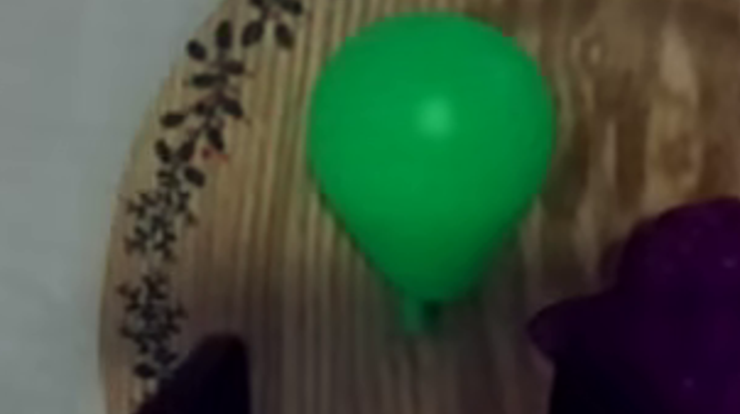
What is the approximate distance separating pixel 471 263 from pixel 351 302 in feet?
0.182

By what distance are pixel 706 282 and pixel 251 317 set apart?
0.150 m

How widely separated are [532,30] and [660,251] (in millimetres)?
90

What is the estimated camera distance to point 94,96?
0.335m

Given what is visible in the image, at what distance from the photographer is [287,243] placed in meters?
0.317

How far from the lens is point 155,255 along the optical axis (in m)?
0.317

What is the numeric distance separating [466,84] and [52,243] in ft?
0.569

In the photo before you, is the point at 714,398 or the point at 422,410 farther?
the point at 422,410

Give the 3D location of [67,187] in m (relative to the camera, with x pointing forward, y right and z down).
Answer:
(0.336, -0.111, -0.007)

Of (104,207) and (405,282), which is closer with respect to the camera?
(405,282)

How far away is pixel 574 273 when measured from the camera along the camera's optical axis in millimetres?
305

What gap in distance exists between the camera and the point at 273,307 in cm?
31.7

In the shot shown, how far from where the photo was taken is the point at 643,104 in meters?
0.301

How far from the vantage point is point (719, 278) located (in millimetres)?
248

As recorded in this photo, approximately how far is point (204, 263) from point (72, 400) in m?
0.078

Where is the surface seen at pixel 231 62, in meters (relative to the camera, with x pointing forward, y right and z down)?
(0.313, -0.046, -0.048)

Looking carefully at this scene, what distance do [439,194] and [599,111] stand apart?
0.261ft

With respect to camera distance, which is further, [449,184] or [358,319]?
[358,319]

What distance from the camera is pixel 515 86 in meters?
0.254

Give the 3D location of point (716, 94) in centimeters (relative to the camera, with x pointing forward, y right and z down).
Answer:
(29.6, 11.4, -3.7)

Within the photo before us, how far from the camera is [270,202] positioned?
1.037 ft
